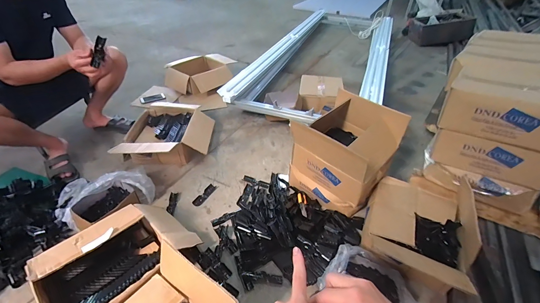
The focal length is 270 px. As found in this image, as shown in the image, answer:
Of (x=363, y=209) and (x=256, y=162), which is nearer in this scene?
(x=363, y=209)

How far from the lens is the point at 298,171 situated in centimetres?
108.9

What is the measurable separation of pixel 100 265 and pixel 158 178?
0.46 metres

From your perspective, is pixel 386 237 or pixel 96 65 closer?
pixel 386 237

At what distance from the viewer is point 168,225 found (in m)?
0.94

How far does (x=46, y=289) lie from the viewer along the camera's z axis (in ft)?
2.52

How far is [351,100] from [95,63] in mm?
1002

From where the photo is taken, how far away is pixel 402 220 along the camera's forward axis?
2.963ft

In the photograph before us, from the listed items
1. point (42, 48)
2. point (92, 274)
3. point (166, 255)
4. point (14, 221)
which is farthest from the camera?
point (42, 48)

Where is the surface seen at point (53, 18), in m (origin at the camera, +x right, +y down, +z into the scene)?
(-0.957, -0.589, 1.178)

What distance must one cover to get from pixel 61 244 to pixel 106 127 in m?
0.84

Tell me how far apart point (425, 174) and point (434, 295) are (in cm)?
41.4

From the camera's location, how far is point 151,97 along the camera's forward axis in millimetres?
1783

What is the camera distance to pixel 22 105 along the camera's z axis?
4.122ft

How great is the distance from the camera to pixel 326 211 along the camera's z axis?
1.06 metres

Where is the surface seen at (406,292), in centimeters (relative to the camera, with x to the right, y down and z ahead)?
(40.4, 41.8, 78.8)

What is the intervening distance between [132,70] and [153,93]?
46.0 centimetres

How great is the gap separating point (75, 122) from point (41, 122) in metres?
0.16

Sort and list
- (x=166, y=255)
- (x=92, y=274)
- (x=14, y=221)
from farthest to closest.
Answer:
(x=14, y=221) → (x=92, y=274) → (x=166, y=255)

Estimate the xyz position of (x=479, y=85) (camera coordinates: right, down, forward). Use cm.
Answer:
(67.7, -21.4, 86.3)

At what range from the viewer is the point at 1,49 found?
1.02 m

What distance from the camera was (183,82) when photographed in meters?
1.80

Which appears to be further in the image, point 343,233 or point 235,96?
point 235,96
